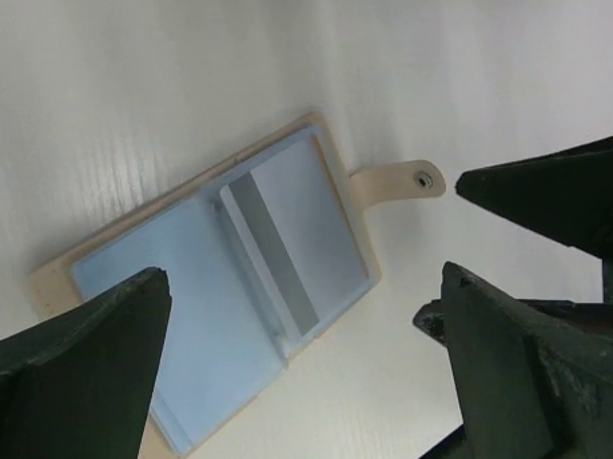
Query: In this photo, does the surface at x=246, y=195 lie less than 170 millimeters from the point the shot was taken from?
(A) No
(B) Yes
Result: A
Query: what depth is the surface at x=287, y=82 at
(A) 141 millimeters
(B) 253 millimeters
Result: B
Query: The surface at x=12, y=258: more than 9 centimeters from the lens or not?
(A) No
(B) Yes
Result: B
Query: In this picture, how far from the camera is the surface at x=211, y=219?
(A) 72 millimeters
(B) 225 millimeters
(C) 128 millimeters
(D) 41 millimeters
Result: B
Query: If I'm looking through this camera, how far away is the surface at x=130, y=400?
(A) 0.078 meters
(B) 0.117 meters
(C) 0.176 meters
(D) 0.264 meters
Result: B
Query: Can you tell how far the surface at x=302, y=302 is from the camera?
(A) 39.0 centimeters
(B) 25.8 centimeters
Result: B
